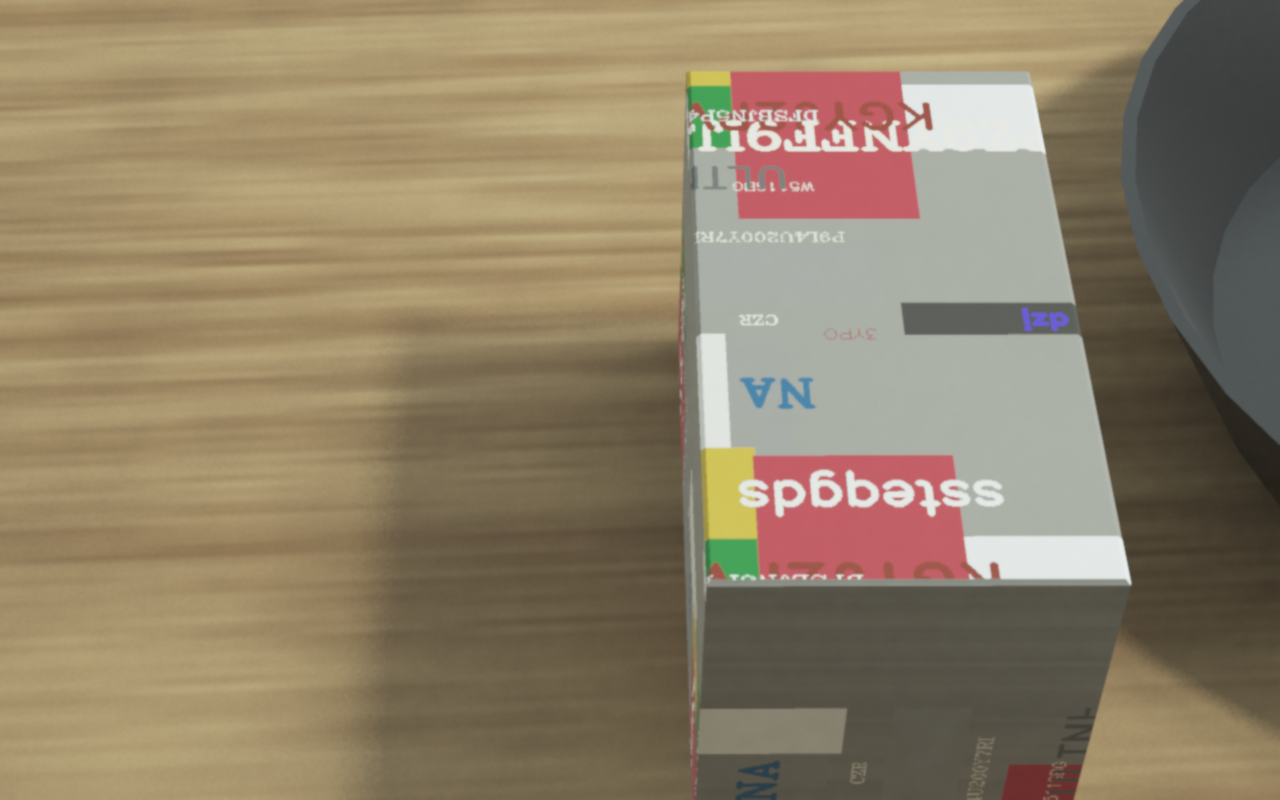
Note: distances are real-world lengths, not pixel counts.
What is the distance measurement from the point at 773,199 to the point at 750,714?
0.098m

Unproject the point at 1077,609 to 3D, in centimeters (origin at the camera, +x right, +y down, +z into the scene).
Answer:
(7.1, 3.4, 37.1)

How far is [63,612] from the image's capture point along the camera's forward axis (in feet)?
1.497

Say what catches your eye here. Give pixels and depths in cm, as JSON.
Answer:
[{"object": "box", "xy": [886, 445], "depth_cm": 38.6}]

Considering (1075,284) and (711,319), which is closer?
(711,319)

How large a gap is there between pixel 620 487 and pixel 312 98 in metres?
0.147

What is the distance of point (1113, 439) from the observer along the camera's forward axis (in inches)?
19.31

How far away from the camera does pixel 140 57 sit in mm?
575

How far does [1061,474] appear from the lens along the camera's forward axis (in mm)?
382

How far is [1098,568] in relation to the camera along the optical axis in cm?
36.8

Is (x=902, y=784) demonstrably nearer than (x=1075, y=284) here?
Yes

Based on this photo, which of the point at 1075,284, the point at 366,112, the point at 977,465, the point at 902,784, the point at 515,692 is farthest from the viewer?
the point at 366,112

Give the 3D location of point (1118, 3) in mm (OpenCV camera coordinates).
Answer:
(124, -103, 594)

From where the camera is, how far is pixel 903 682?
1.264 ft

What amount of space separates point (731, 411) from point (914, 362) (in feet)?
0.112

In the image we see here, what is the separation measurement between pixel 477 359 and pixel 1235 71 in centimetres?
18.9

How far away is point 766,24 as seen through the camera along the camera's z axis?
0.587 meters

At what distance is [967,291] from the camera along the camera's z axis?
0.411 m
